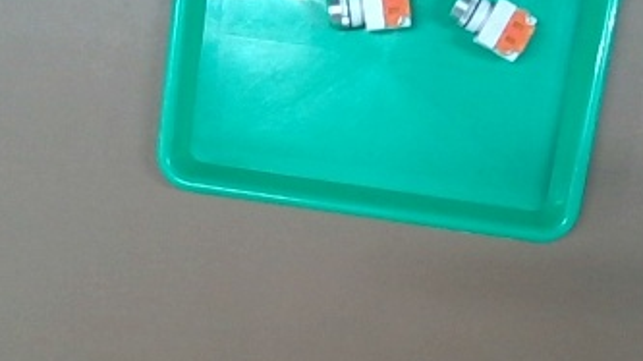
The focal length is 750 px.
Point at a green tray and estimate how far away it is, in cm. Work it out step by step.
Location: (400, 124)
Edge pixels: (173, 20), (601, 83)
Apparent size = sqrt((601 - 173)**2 + (83 - 20)**2) = 433 px
Actual size ~ 33.3 cm
Distance = focal length * actual size / apparent size = 750 * 33.3 / 433 = 57.7 cm
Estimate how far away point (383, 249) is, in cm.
62.4
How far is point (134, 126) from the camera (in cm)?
60.9
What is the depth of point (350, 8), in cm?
56.5
